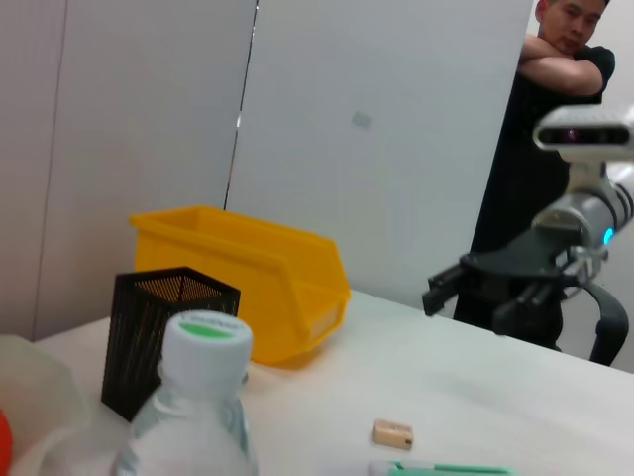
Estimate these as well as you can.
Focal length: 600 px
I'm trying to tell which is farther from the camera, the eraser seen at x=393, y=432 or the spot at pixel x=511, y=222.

The spot at pixel x=511, y=222.

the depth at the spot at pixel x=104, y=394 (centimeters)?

Approximately 48.8 cm.

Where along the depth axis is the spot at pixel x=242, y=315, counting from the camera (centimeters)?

Approximately 60.4 cm.

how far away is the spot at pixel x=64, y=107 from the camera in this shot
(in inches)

Approximately 23.9 in.

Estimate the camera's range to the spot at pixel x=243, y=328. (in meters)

Approximately 0.221 m.

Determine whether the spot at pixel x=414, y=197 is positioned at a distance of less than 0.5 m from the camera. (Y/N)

N.

